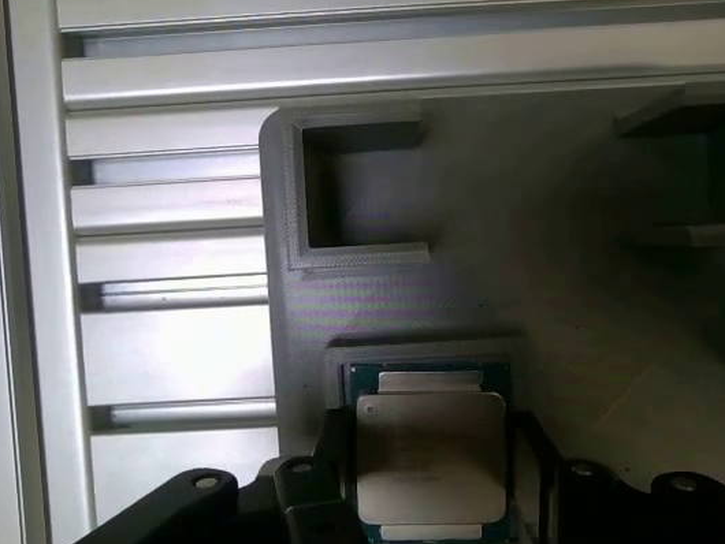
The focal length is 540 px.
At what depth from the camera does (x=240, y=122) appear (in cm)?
16.8

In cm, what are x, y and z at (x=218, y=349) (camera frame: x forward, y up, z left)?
(17.3, -2.4, 4.5)

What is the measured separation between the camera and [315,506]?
90mm

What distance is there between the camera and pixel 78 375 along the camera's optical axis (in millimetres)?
177

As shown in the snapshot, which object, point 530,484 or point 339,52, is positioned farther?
point 339,52

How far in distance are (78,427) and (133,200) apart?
75mm

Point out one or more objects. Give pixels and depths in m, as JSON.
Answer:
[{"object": "open rectangular pocket", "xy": [357, 192], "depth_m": 0.161}, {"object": "fixture", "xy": [568, 308], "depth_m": 0.158}, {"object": "cpu", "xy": [432, 459], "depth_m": 0.145}]

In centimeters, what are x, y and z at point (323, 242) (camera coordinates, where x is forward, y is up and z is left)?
(14.1, 0.8, 1.0)

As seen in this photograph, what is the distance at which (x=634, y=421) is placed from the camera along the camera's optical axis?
0.159 metres

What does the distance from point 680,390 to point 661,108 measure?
3.34 inches

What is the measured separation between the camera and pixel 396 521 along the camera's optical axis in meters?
0.148

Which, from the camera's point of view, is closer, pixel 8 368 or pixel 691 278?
pixel 691 278

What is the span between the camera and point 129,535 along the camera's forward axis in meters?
0.084

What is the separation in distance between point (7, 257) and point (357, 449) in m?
0.128

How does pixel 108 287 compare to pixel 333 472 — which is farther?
pixel 108 287

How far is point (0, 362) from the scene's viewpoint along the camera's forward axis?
0.578 feet

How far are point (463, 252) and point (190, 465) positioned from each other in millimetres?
110

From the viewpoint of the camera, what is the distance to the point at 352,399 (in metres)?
0.152
